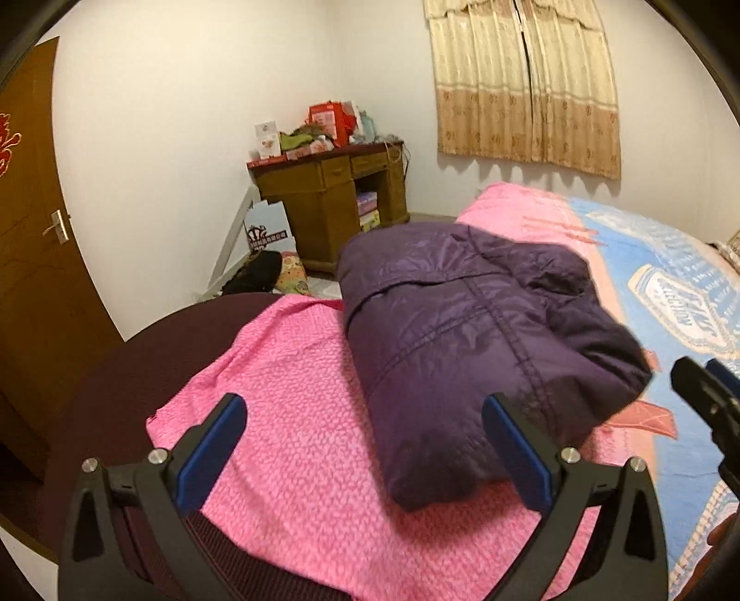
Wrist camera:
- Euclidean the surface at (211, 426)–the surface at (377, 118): 2659mm.
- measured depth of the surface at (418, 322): 210mm.
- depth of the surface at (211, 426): 82mm.
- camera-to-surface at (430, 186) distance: 2193mm.
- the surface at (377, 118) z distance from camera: 2049mm.
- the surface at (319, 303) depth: 420mm.
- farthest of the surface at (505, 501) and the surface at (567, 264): The surface at (567, 264).
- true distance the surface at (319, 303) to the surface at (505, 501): 353mm.
